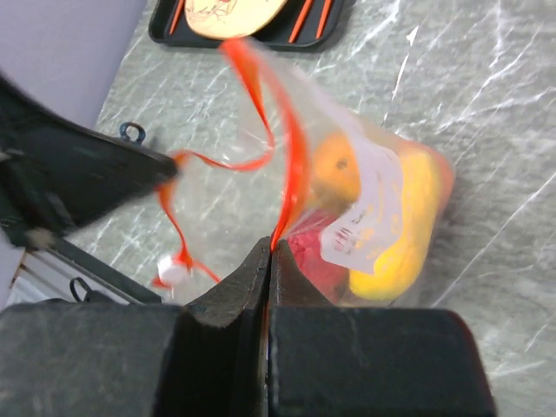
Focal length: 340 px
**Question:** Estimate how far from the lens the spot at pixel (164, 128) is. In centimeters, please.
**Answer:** Depth: 54.0 cm.

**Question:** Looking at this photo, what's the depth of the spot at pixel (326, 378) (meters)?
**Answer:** Its depth is about 0.030 m.

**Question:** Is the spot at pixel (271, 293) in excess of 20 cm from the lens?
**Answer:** no

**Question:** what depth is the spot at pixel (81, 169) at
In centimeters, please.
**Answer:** 19.5 cm from the camera.

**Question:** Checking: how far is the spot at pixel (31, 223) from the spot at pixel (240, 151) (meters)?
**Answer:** Approximately 0.317 m.

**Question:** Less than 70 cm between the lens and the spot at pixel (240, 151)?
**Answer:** yes

